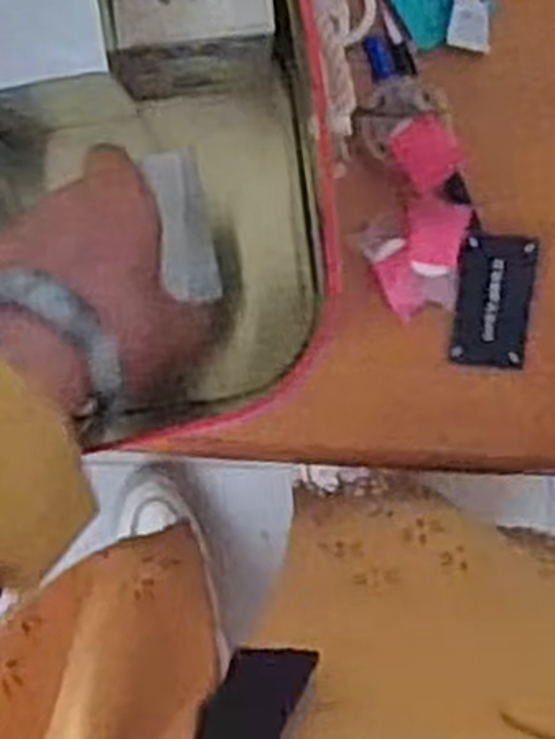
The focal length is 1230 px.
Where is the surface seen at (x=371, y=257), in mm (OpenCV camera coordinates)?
(48, -59, 648)

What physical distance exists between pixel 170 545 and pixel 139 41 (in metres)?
0.301

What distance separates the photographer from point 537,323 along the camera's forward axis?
2.195 feet

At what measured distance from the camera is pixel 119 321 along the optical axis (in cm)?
40.1

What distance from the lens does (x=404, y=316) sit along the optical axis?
0.652 metres

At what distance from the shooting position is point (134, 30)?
1.685 ft

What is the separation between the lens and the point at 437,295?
2.122 feet

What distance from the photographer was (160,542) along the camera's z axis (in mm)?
717

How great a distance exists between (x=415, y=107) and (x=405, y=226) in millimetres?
60

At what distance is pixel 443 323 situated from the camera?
2.151 ft

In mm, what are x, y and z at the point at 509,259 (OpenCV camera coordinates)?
(119, -58, 651)

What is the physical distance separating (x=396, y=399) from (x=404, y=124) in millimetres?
143

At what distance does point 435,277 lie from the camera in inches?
25.40

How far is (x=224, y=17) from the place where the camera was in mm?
518

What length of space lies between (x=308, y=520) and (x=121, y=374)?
0.998 feet

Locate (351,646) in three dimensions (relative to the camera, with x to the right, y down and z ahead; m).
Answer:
(0.027, 0.105, 0.473)
